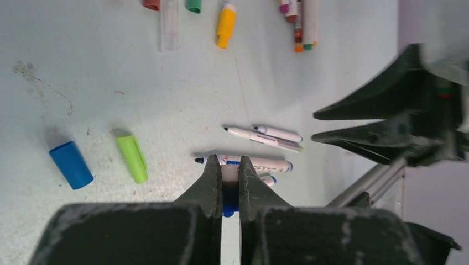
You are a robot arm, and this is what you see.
Taking its longest dimension, the blue cap located at (67, 157) measures about 0.03m.
